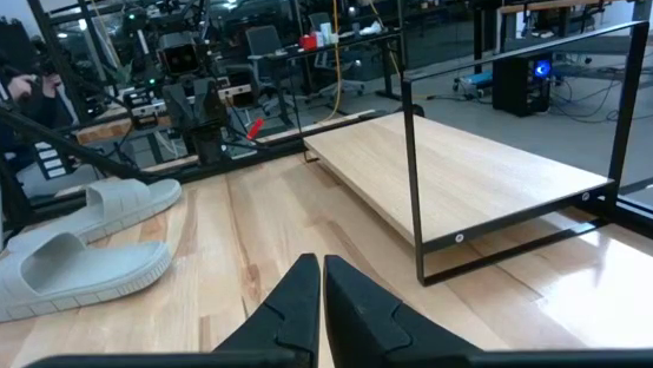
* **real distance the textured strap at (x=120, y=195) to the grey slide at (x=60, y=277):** 18 cm
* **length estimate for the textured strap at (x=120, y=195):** 10 cm
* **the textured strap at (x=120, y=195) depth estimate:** 58 cm
